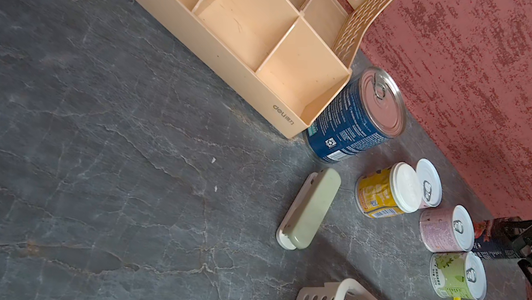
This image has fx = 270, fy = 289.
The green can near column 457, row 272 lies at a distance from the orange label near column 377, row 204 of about 20 centimeters.
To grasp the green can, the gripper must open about 10 centimeters.
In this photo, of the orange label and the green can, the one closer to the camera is the orange label.
